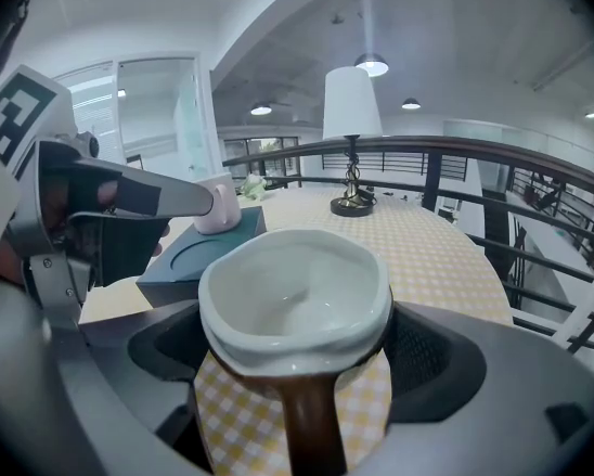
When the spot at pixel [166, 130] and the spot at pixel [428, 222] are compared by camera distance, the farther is the spot at pixel [166, 130].
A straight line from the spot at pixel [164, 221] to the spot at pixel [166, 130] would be 182 in long.
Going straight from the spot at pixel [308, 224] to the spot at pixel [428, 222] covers 12 in.
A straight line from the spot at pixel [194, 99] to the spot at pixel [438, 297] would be 94 in long.
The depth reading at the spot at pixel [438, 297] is 7 in.
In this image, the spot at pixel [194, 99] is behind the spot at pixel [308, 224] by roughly 35 in.
